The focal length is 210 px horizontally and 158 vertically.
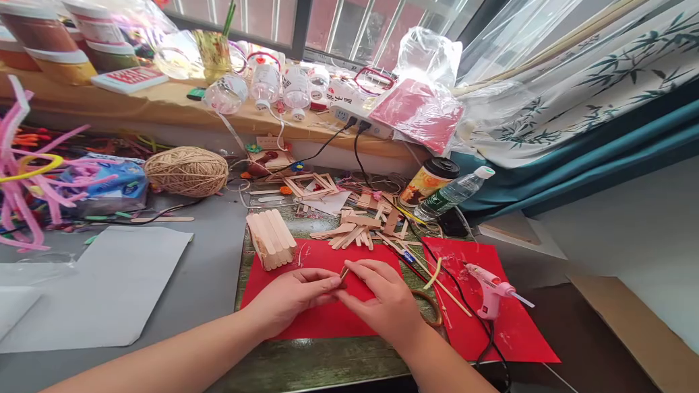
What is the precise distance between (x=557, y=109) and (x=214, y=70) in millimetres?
788

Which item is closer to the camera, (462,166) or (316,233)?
(316,233)

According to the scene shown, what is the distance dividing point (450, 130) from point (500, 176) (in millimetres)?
246

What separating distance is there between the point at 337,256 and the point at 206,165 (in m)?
0.335

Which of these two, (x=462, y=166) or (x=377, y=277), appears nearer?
(x=377, y=277)

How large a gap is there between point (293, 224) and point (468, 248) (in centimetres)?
44.4

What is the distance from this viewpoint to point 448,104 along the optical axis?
2.094 ft

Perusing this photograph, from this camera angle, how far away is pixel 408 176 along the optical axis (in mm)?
706

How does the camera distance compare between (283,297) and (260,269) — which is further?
(260,269)

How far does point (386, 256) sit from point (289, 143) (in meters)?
0.424

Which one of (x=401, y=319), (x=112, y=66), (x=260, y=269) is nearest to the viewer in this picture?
(x=401, y=319)

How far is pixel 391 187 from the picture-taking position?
2.128 ft

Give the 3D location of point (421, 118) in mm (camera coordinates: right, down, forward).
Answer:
(185, -267, 574)

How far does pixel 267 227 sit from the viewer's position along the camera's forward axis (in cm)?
32.0

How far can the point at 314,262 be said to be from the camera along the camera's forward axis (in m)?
0.401

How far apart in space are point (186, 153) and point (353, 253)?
39.9 centimetres

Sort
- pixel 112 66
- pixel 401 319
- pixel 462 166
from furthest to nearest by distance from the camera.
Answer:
pixel 462 166, pixel 112 66, pixel 401 319

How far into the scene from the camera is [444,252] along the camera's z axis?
0.516 metres

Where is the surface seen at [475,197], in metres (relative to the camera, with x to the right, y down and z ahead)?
(0.384, 0.005, 0.673)

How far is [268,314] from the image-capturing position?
0.812 feet

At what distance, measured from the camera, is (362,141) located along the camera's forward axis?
52.1 cm

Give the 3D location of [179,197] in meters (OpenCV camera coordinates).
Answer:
(-0.352, 0.003, 0.424)

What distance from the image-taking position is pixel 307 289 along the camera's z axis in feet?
0.925
